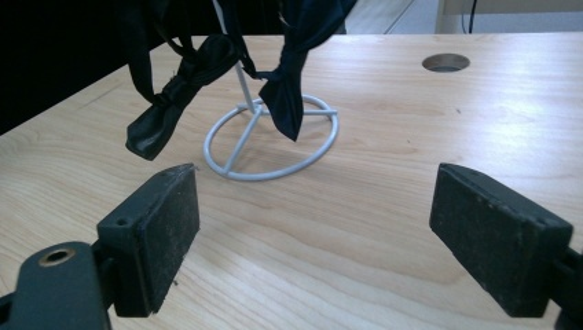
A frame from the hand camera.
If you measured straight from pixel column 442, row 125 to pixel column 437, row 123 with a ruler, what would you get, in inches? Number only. 0.2
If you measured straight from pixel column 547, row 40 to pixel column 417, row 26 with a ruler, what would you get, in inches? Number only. 78.1
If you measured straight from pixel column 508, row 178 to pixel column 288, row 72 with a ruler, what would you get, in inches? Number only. 6.8
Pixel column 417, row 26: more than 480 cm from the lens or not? No
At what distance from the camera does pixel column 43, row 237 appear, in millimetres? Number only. 257
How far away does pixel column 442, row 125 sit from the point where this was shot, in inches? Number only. 10.3
